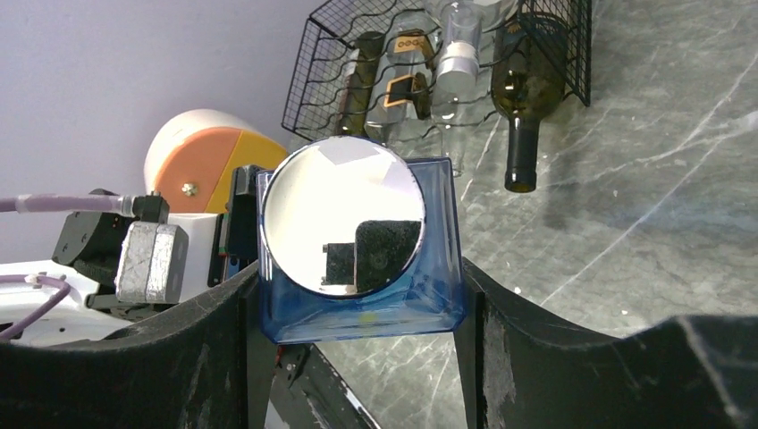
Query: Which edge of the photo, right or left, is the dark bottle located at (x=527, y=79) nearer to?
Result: Right
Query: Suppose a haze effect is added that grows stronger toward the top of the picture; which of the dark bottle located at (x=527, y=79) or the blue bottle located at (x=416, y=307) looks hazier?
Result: The dark bottle
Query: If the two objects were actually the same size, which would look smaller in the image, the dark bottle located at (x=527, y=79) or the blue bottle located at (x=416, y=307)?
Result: The dark bottle
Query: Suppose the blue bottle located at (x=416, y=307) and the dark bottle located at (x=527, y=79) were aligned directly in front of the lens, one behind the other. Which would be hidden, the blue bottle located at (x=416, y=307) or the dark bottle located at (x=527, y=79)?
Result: The dark bottle
